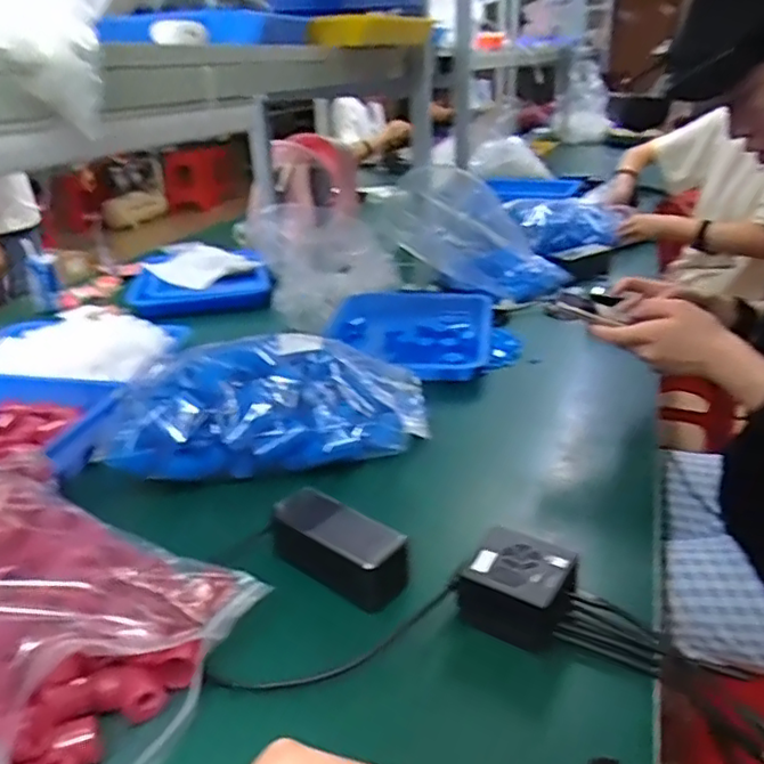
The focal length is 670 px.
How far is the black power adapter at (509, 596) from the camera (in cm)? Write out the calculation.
Edge pixels: (463, 566), (566, 611)
True size: about 9.1 cm
Size in the image = sqrt((566 - 463)^2 + (611 - 566)^2) = 112 px
Depth = focal length * true size / size in the image = 670 * 9.1 / 112 = 54.4 cm
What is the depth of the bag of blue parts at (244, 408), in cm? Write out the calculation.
Edge pixels: (104, 435), (424, 393)
True size: about 36.8 cm
Size in the image = sqrt((424 - 104)^2 + (435 - 393)^2) = 323 px
Depth = focal length * true size / size in the image = 670 * 36.8 / 323 = 76.3 cm
